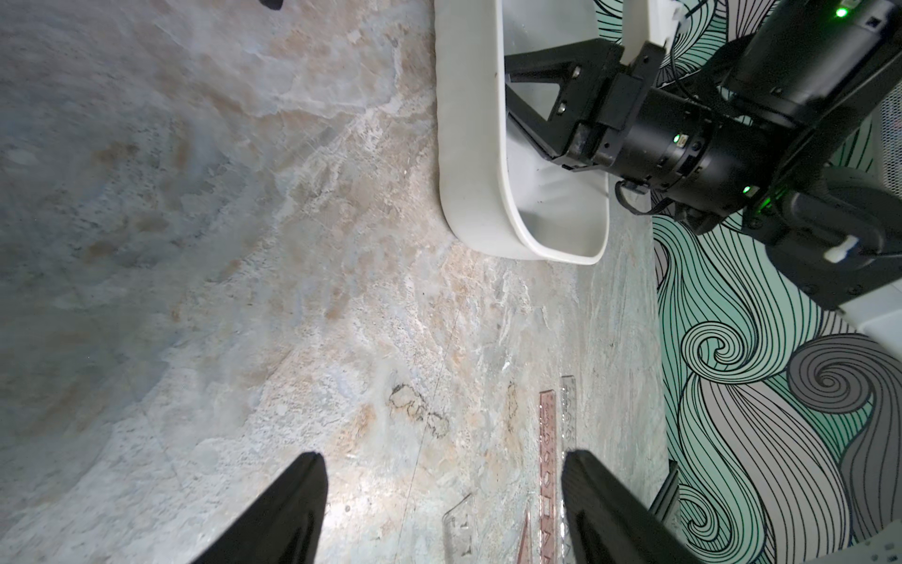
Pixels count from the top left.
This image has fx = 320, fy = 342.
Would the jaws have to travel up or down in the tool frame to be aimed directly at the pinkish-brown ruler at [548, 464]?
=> down
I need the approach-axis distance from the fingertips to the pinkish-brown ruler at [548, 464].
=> roughly 0.142 m
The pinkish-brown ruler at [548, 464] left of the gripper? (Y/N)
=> N
